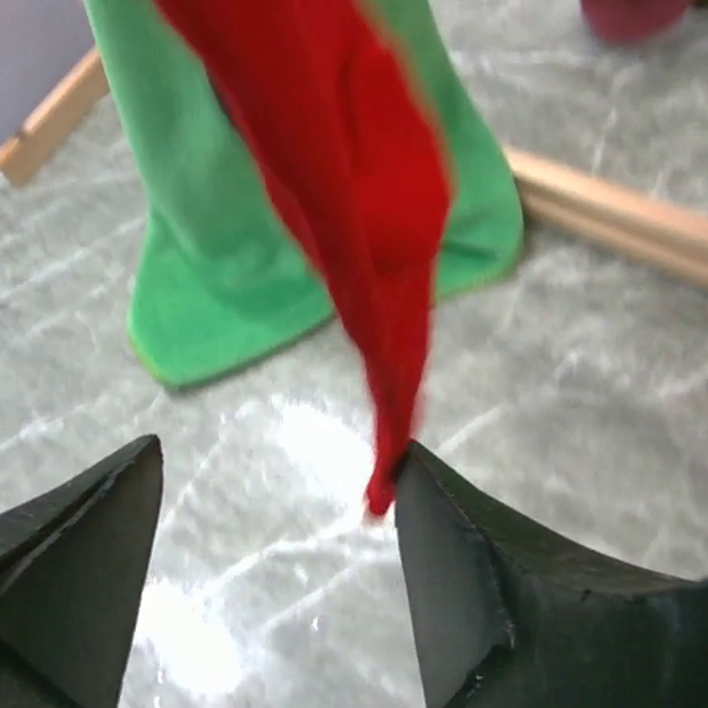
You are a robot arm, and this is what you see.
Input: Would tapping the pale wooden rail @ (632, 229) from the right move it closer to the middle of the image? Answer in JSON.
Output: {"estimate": "yes"}
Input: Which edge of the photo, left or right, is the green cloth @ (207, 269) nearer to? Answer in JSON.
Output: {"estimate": "left"}
